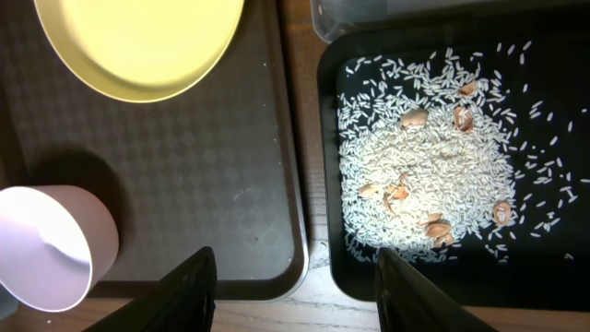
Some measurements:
For the fingers to line up with the brown tray at (x=213, y=166), the hand should shift 7.0 centimetres to the left.
In the pointing direction, the distance still to close between the jaws and the black bin at (x=553, y=268) is 10.0 centimetres.
The off-center distance of the black bin at (x=553, y=268) from the gripper centerline is 19.6 centimetres to the right.
Only counting the approach direction, the brown tray at (x=213, y=166) is forward of the fingertip plane by 16.6 centimetres.
